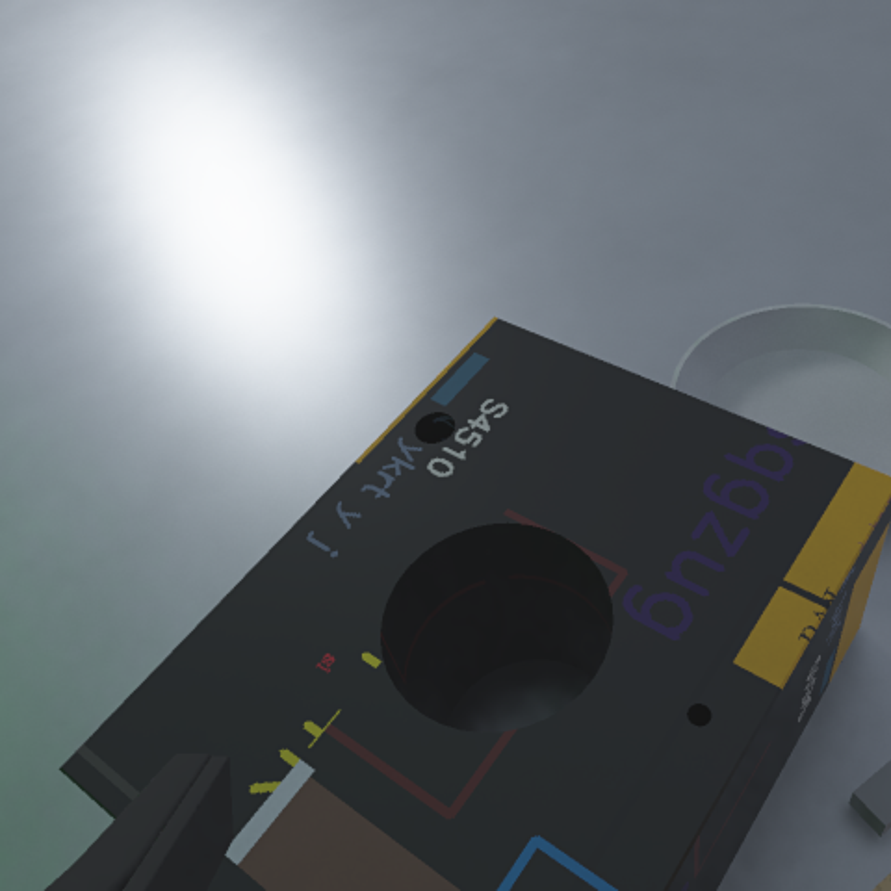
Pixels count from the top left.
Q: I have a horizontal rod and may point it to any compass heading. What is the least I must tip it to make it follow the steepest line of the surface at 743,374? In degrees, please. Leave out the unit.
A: 1
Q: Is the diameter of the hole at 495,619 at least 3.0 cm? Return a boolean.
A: true
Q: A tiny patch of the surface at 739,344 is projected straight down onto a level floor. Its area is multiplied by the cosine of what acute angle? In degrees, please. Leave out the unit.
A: 43
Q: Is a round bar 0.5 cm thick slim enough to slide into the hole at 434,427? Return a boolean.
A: true
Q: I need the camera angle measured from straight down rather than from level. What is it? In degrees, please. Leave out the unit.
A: 41
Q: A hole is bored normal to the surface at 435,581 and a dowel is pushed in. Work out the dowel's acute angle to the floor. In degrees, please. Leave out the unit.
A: 0
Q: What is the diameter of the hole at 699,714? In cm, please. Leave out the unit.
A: 0.4
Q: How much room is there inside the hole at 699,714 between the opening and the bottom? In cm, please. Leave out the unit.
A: 0.8
